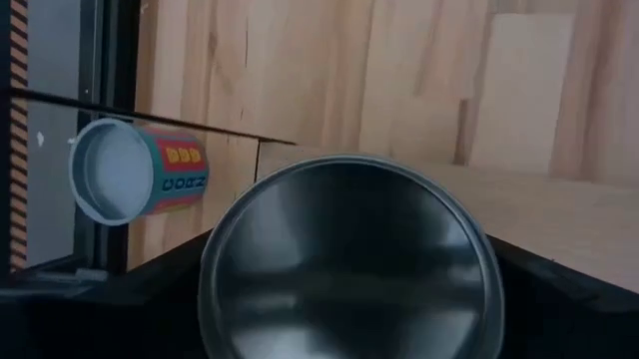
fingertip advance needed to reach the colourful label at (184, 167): 10.9 centimeters
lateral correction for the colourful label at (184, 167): Left
